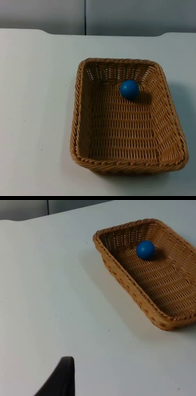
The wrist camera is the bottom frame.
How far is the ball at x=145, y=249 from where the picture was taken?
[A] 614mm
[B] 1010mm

[A]

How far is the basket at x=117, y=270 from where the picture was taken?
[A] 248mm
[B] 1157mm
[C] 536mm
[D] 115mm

[C]

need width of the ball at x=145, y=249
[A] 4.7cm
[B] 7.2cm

[A]

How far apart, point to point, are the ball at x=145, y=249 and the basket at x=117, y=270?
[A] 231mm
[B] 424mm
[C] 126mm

[C]

